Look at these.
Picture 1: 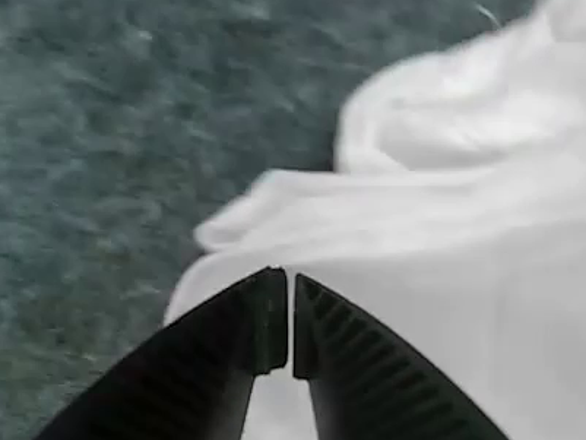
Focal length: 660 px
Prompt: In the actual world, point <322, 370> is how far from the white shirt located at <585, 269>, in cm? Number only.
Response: 7.7

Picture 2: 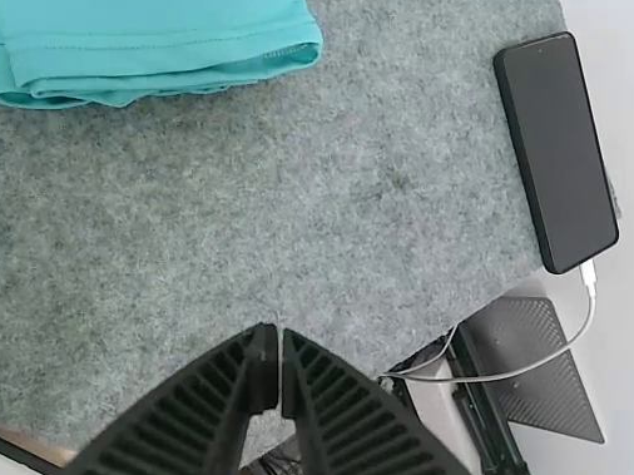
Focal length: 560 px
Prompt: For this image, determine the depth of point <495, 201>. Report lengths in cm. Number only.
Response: 39.0

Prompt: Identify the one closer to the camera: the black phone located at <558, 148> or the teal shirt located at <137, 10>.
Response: teal shirt

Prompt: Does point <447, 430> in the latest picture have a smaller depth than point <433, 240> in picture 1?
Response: No.

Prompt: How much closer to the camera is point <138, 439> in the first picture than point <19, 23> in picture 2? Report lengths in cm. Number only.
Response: 13.1

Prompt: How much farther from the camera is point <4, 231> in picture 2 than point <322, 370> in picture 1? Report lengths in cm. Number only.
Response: 13.6

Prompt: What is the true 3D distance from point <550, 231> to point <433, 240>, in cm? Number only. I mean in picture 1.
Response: 2.6

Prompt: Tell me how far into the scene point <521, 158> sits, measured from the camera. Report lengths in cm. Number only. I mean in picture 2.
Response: 40.0

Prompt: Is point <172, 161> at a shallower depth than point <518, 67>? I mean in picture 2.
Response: Yes.

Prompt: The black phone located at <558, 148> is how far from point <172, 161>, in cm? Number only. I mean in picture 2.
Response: 28.2

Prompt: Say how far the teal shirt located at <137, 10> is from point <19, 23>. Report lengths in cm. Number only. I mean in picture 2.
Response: 4.6

